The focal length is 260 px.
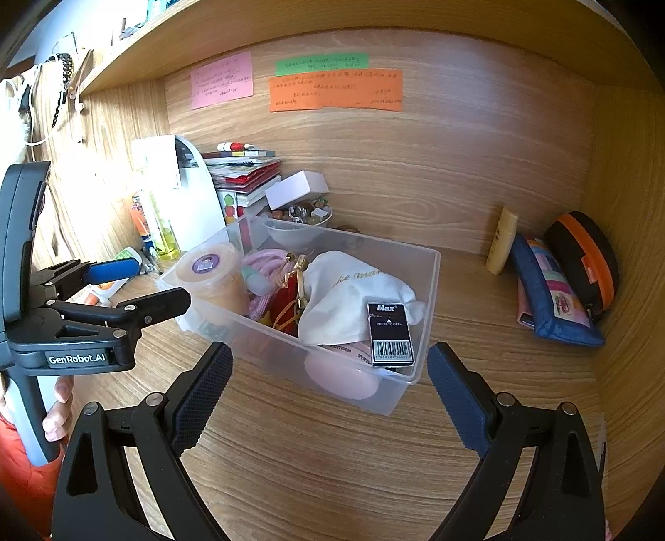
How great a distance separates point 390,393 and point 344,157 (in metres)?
0.330

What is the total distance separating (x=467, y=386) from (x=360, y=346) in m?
0.103

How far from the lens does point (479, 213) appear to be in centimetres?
33.8

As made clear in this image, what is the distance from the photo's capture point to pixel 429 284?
0.222 metres

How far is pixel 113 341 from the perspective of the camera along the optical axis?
3.11 inches

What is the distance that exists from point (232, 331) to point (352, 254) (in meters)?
0.161

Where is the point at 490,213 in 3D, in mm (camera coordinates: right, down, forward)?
(248, -97, 330)

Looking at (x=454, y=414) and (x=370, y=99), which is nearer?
(x=454, y=414)

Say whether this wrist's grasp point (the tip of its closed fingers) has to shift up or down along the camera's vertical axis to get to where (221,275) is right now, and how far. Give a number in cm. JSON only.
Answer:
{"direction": "up", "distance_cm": 3.7}

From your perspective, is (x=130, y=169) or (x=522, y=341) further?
(x=130, y=169)

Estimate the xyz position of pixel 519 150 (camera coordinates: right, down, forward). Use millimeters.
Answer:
(271, -179, 256)

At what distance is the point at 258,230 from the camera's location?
13.39 inches

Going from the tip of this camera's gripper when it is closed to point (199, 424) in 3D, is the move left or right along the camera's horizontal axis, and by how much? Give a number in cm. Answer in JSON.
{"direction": "left", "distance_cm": 4.5}

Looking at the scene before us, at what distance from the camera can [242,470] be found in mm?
151

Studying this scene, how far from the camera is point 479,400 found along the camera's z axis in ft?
0.210

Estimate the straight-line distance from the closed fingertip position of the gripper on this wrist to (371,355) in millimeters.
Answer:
35

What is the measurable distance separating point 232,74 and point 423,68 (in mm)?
307

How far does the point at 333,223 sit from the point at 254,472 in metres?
0.378

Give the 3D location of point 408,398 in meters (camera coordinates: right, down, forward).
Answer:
(0.071, 0.108, 0.202)

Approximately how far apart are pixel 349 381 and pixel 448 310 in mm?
174

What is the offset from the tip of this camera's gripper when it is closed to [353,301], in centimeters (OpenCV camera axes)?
(1.6, -1.9, 5.0)

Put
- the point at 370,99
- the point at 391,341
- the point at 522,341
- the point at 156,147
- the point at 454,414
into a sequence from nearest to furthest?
the point at 454,414 → the point at 391,341 → the point at 522,341 → the point at 156,147 → the point at 370,99

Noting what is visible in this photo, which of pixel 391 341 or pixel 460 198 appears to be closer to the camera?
pixel 391 341

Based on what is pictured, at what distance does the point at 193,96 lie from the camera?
0.351m

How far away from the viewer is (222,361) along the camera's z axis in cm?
9.5

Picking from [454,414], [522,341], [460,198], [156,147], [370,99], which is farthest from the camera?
[460,198]

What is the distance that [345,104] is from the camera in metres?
0.310
